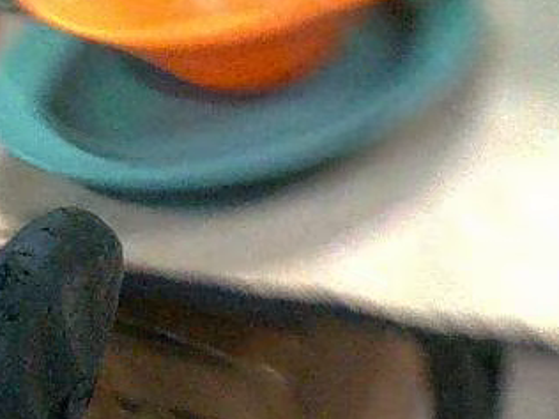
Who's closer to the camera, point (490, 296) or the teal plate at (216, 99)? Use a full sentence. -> In the comparison between point (490, 296) and the teal plate at (216, 99), the closer to the camera is point (490, 296).
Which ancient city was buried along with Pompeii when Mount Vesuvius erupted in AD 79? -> Herculaneum was also buried by that eruption.
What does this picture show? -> It is a blurry close view of an orange bowl-like item in a teal dish on a pale surface, with a dark gripper finger nearby.
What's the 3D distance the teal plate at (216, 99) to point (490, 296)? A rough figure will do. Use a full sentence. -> The distance of the teal plate at (216, 99) from point (490, 296) is about 17 cm.
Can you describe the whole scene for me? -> An orange bowl-like item sits in a teal dish on a pale, whitish surface. A dark gripper finger reaches in from the lower left, and below the edge of the surface there is a brown area with a dark upright shape to the right. The picture is quite blurry.
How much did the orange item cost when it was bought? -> The photo can't show what the orange item cost.
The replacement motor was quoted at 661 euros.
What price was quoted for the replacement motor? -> The replacement motor was quoted at 661 euros.
